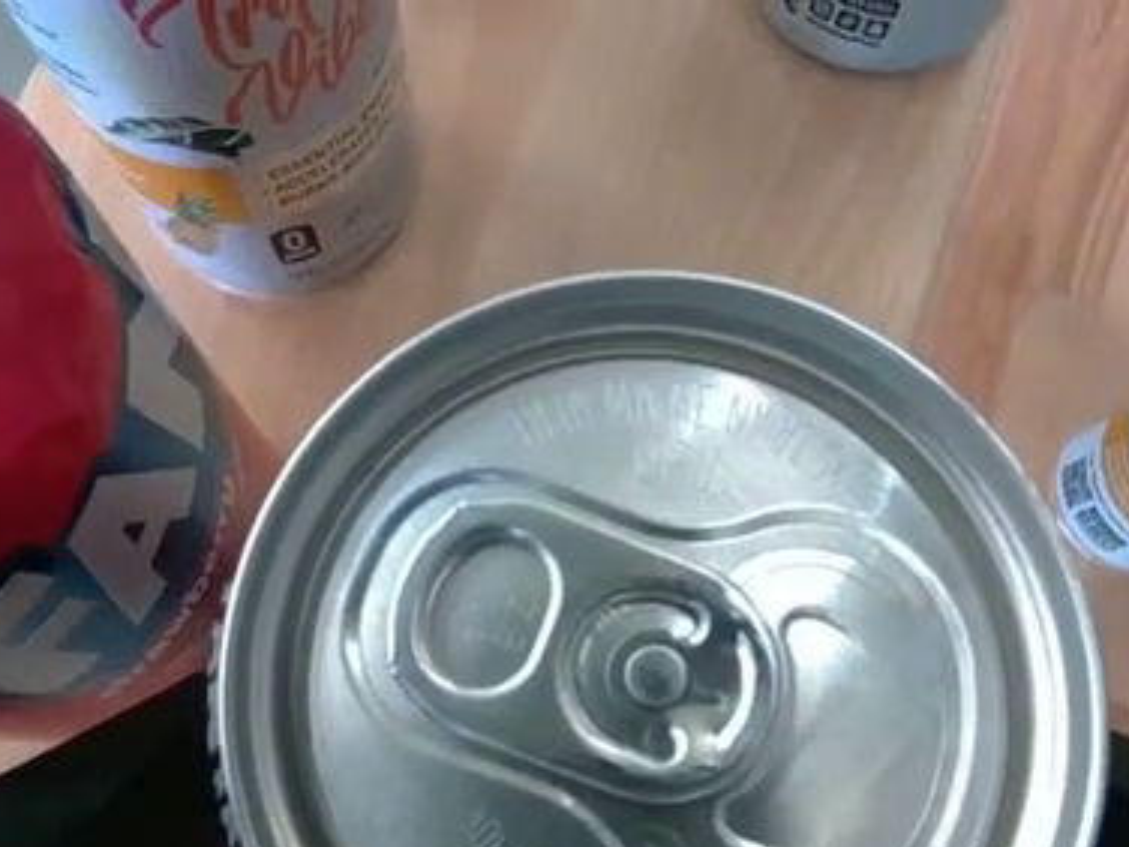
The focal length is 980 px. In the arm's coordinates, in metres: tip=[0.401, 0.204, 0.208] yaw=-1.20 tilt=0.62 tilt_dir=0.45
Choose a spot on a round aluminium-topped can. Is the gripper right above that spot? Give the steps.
Round aluminium-topped can: pixel (653, 680)
Going straight down, the gripper lands at: (577, 718)
Offset right in the picture ≈ 0.004 m
Offset up in the picture ≈ -0.001 m
Picture right, in the arm's axes = (cos(yaw), sin(yaw)) = (cos(-1.20), sin(-1.20)) = (0.362, -0.932)
Picture up, in the arm's axes = (-sin(yaw), cos(yaw)) = (0.932, 0.362)
Move = offset right · picture right + offset up · picture up = 0.004 · (0.362, -0.932) + (-0.001) · (0.932, 0.362) = (0.001, -0.004) m
New position = tip + move = (0.401, 0.204) + (0.001, -0.004) = (0.402, 0.200) m
Distance to move = √(0.001² + (-0.004)²) = 0.004 m
Lined up (within 0.02 m)? 0.004 < 0.02, so yes
